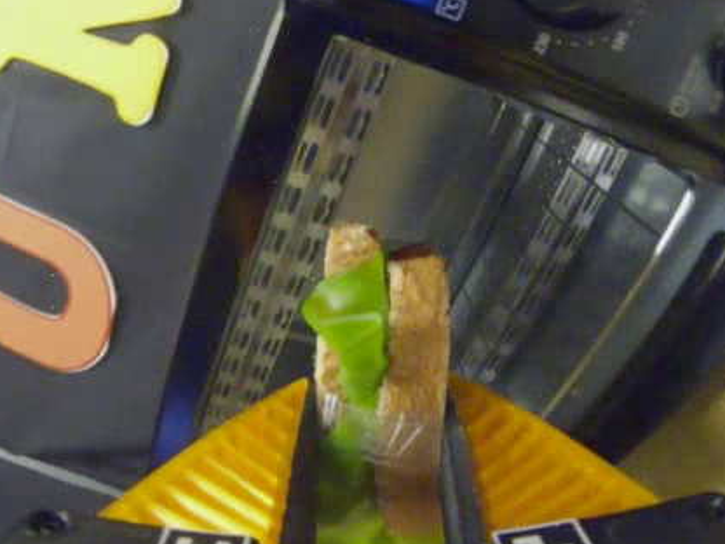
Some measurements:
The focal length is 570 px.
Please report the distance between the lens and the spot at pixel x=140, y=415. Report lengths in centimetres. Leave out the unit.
87.3
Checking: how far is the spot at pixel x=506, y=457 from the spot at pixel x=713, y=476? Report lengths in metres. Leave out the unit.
0.148
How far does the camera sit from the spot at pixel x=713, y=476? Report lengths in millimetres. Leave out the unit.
184
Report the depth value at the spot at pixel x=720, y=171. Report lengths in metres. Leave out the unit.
0.144
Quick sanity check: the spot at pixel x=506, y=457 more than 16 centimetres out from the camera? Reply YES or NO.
NO
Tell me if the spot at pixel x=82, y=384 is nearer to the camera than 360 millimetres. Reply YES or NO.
NO
